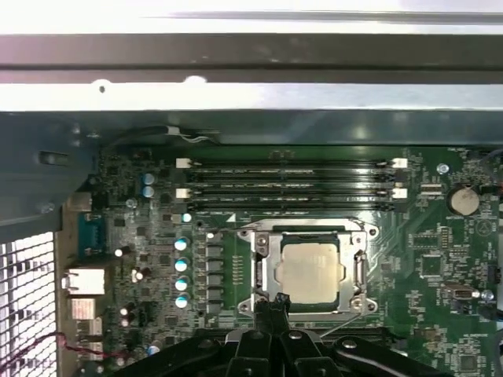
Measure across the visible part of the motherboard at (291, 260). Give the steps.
True size ≈ 30.6 cm
Endpoints: (80, 259), (497, 261)
Size in pixels = sqrt((497 - 80)^2 + (261 - 259)^2) = 417 px
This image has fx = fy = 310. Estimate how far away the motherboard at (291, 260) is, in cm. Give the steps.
Depth = focal length * true size / size in pixels = 310 * 30.6 / 417 = 22.7 cm
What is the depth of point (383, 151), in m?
0.227
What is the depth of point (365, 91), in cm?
7.7
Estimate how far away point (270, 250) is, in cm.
22.2
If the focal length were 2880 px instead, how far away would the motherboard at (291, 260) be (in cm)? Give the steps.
Depth = focal length * true size / size in pixels = 2880 * 30.6 / 417 = 211.3 cm
